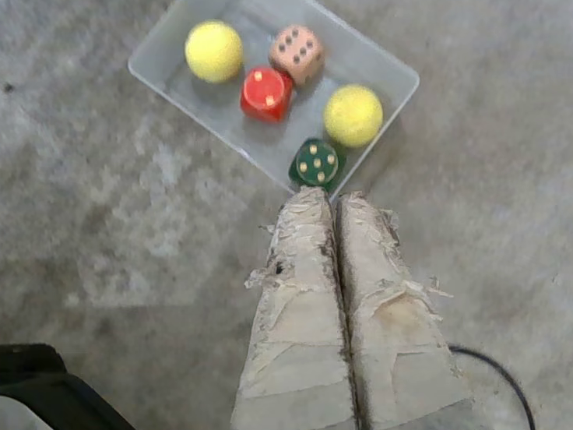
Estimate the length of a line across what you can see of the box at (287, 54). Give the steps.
True size ≈ 18.7 cm
Endpoints: (224, 142), (323, 6)
Size in the image = √((323 - 224)² + (142 - 6)²) = 168 px
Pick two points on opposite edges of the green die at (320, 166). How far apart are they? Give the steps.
True size ≈ 5.0 cm
Endpoints: (295, 156), (338, 173)
Size in the image = √((338 - 295)² + (173 - 156)²) = 46 px
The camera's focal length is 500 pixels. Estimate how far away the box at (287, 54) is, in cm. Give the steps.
Distance from the camera = focal length · true size / size in the image = 500 · 18.7 / 168 = 55.7 cm
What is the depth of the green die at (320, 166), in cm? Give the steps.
Distance from the camera = focal length · true size / size in the image = 500 · 5.0 / 46 = 54.3 cm
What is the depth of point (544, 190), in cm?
57.3
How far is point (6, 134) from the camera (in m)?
0.62
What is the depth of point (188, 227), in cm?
59.4
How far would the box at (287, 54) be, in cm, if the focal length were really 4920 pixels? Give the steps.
Distance from the camera = focal length · true size / size in the image = 4920 · 18.7 / 168 = 547.6 cm
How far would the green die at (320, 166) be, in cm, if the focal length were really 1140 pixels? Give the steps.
Distance from the camera = focal length · true size / size in the image = 1140 · 5.0 / 46 = 123.9 cm
